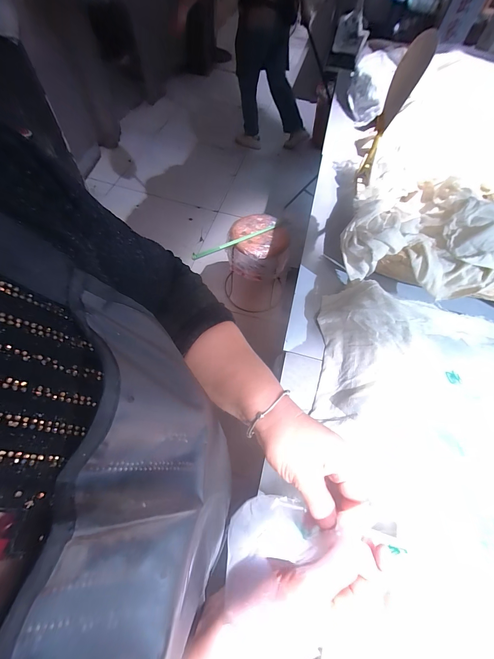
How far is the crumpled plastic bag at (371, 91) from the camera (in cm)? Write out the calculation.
Edge pixels: (381, 50), (355, 125)
Actual size ≈ 29.1 cm
Apparent size = √((381 - 355)² + (125 - 50)²) = 79 px
Focal length ≈ 280 px
Depth = focal length · actual size / apparent size = 280 · 29.1 / 79 = 103.1 cm
